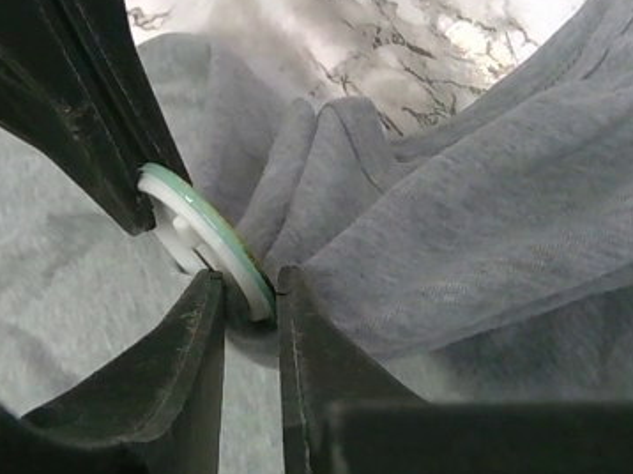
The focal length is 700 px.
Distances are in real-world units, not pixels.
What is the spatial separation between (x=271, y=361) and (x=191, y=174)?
0.151m

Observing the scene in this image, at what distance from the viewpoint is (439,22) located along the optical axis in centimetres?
25.6

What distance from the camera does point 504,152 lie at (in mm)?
172

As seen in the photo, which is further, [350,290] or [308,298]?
[350,290]

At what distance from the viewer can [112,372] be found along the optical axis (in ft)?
0.297

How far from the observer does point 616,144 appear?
6.96 inches

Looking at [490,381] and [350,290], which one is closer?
[350,290]

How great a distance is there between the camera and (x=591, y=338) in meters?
0.207

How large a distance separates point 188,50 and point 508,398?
7.93 inches

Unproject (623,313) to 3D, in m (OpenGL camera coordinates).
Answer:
(0.087, -0.022, -0.203)

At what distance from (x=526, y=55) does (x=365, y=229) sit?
0.368ft

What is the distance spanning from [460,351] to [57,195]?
0.712ft

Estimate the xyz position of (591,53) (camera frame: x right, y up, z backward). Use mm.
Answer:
(81, 54, -206)

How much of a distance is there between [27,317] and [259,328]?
231 mm

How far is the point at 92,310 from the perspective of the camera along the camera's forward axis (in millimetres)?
312

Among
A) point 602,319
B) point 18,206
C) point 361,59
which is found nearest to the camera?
point 602,319

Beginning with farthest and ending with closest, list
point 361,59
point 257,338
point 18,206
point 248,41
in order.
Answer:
1. point 18,206
2. point 248,41
3. point 361,59
4. point 257,338

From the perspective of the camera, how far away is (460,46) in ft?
0.820

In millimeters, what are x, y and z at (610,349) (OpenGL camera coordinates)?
(83, -32, -203)

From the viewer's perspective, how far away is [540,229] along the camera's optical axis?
172 mm

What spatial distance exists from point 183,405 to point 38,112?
0.087m

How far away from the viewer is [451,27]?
0.253 m
